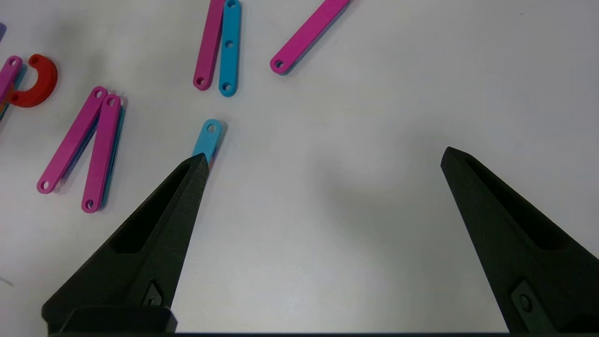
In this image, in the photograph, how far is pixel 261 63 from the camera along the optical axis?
0.327 metres

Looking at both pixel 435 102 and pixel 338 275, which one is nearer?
pixel 338 275

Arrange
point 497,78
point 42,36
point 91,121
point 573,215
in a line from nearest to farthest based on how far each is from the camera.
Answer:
point 573,215 < point 497,78 < point 91,121 < point 42,36

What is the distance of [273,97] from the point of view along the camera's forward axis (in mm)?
316

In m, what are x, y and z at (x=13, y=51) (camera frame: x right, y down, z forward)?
(-0.362, -0.152, 0.381)

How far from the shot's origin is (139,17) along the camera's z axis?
0.364 meters

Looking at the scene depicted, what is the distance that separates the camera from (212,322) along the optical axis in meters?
0.275

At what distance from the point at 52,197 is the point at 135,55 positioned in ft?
0.599

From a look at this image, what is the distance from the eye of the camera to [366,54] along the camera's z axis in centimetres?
31.2

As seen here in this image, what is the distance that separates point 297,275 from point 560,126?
0.271 m

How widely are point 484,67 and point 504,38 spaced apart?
0.038 m

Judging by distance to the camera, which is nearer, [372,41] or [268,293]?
[268,293]

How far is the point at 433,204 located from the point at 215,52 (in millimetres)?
272

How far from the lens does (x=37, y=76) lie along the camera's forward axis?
358mm

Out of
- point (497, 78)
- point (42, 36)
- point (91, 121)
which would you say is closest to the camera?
point (497, 78)

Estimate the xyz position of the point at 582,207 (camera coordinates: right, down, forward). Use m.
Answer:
(0.236, 0.029, 0.254)

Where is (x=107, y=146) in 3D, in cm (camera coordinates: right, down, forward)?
(-20.5, -2.8, 31.8)

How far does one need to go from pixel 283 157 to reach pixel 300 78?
0.285 ft

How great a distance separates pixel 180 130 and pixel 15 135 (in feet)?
0.680

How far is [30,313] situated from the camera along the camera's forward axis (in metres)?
0.302

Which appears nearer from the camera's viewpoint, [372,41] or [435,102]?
[435,102]

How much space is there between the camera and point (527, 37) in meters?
0.293

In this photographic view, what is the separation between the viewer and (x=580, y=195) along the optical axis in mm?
256
